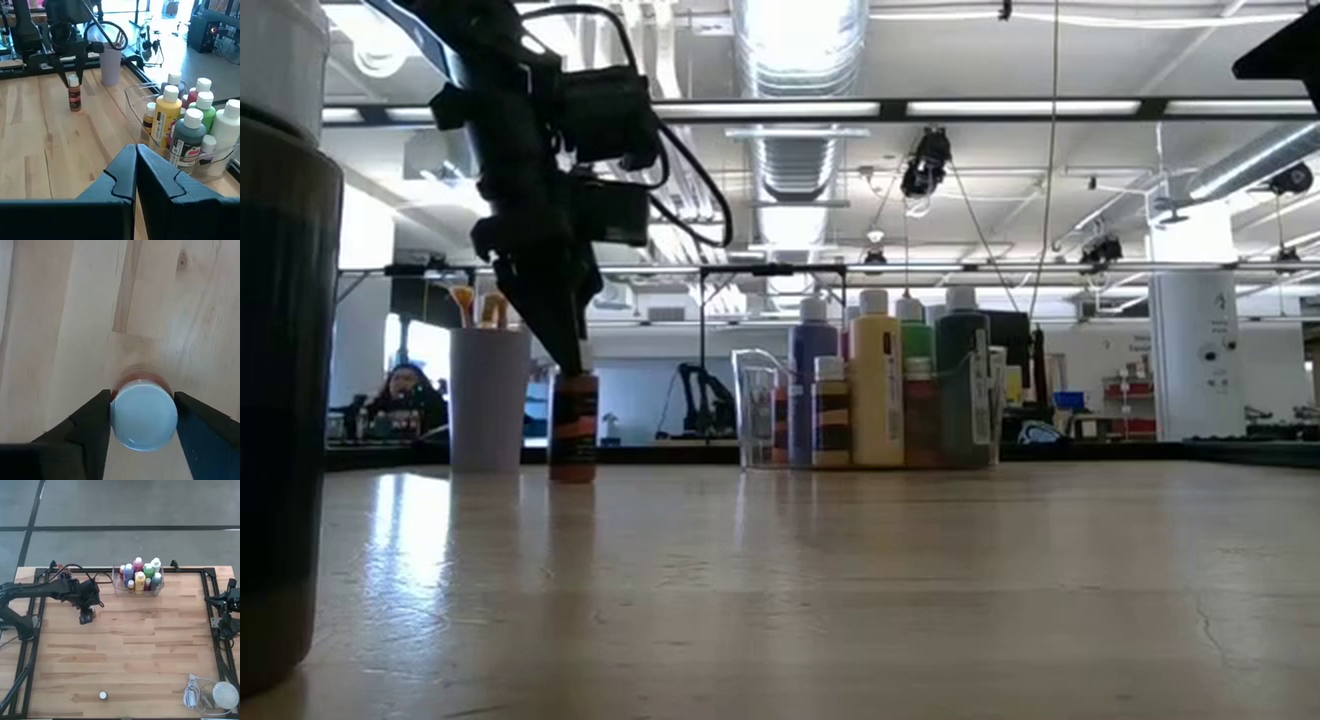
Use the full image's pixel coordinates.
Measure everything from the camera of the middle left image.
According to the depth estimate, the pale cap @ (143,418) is three inches from the camera.
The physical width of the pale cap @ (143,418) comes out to one inch.
